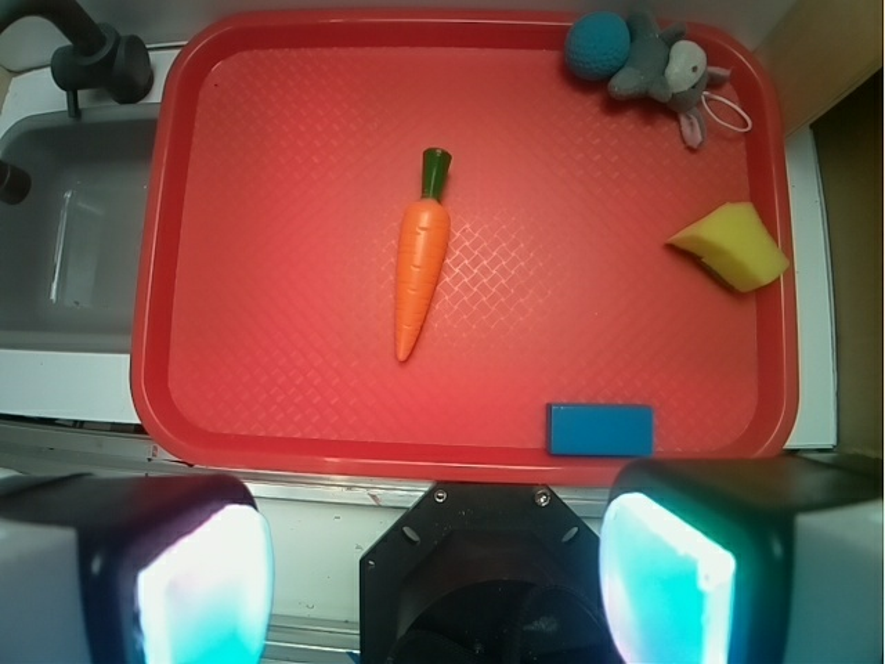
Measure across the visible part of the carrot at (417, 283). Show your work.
Real size ≈ 13.5 cm
Opposite edges: (407, 358), (436, 148)
Size in pixels = √((436 - 407)² + (358 - 148)²) = 212 px
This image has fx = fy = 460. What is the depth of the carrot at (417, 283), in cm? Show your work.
Depth = focal length · real size / size in pixels = 460 · 13.5 / 212 = 29.3 cm
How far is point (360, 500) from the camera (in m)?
0.288
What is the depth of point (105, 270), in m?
0.309
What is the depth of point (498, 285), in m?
0.298
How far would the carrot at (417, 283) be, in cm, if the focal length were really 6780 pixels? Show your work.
Depth = focal length · real size / size in pixels = 6780 · 13.5 / 212 = 431.7 cm
